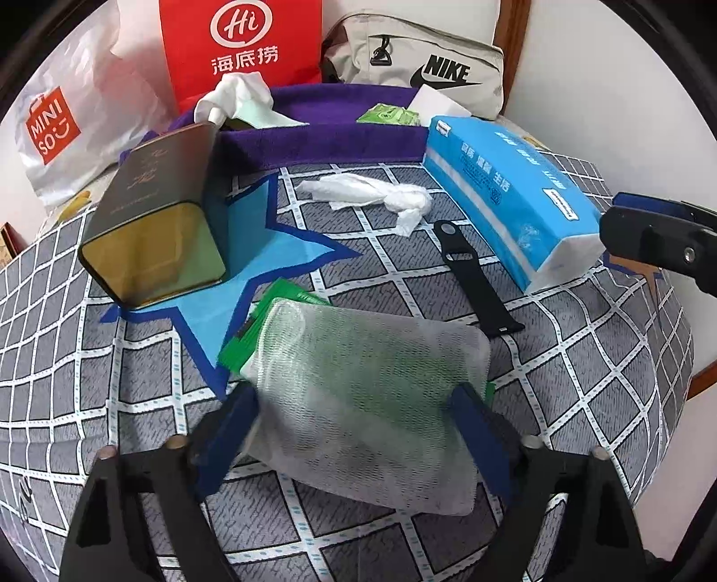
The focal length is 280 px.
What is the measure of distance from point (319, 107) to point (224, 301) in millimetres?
324

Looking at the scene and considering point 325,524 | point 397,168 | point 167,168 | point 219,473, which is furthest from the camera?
point 397,168

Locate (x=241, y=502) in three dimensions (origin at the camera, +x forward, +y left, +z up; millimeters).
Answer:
(88, 47, -80)

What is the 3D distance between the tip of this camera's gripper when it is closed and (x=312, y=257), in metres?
0.08

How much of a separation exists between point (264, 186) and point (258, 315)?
0.12 meters

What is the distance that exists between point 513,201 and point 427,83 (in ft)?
1.12

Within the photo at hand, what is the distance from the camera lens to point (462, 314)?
0.14 metres

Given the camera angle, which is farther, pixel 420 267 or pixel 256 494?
pixel 420 267

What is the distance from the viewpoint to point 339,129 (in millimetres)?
190

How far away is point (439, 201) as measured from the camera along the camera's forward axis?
0.662 ft

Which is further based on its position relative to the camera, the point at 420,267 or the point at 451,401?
the point at 420,267

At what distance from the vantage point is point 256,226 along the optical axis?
0.17m

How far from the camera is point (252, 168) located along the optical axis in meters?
0.20

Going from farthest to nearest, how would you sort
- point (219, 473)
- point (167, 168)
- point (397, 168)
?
point (397, 168)
point (167, 168)
point (219, 473)

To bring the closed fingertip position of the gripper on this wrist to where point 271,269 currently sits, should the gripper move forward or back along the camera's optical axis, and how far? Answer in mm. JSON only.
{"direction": "forward", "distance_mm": 22}

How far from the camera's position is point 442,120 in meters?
0.18

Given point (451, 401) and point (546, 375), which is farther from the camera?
point (546, 375)

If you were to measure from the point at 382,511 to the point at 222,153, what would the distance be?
247 millimetres

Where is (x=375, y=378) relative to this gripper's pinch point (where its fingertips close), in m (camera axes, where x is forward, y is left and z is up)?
(-0.020, -0.009, 0.007)

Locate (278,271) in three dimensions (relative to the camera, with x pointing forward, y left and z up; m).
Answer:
(0.152, 0.043, 0.023)

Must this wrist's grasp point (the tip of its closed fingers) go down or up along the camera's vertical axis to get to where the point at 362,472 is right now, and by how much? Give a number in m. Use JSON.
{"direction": "down", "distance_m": 0.030}

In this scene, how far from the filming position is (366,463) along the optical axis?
0.323ft

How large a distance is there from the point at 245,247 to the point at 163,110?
0.35 meters

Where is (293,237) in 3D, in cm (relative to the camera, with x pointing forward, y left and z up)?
(16.8, 3.8, 4.7)

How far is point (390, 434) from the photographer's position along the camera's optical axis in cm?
10.3

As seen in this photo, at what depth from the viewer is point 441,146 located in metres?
0.19

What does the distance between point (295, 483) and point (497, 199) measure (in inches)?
7.65
